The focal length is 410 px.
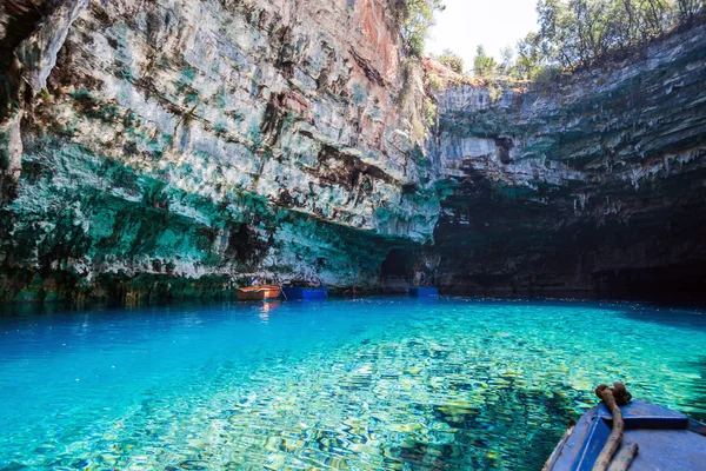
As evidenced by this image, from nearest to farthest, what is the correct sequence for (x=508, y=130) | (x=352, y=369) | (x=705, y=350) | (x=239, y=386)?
(x=239, y=386) < (x=352, y=369) < (x=705, y=350) < (x=508, y=130)

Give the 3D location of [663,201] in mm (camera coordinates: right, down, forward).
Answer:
(19679, -2129, 26125)

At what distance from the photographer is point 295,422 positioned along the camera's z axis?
4.27 m

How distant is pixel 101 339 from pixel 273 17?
13.7 metres

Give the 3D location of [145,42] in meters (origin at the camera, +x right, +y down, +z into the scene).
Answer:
(-6.72, -6.22, 13.31)

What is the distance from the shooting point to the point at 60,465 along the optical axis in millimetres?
3287

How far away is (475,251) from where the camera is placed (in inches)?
1374

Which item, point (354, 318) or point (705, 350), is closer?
point (705, 350)

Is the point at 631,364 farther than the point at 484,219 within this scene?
No

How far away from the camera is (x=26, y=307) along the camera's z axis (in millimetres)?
14016

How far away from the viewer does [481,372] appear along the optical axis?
6.43 meters

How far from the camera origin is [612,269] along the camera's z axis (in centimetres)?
3130

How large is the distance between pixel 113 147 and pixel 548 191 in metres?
26.4

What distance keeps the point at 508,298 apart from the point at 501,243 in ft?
21.2

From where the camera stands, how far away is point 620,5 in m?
26.9

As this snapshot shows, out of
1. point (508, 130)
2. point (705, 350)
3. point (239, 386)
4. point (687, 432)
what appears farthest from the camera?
point (508, 130)

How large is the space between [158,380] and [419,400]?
142 inches

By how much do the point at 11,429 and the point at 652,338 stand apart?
1249 cm

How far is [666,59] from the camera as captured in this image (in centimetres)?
2183

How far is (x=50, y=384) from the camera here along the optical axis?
5.41 m

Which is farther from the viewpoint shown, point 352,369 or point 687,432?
point 352,369

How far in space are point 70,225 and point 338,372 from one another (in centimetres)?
1320

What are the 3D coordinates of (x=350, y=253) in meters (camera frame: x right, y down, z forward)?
(-0.21, 1.30, 29.23)
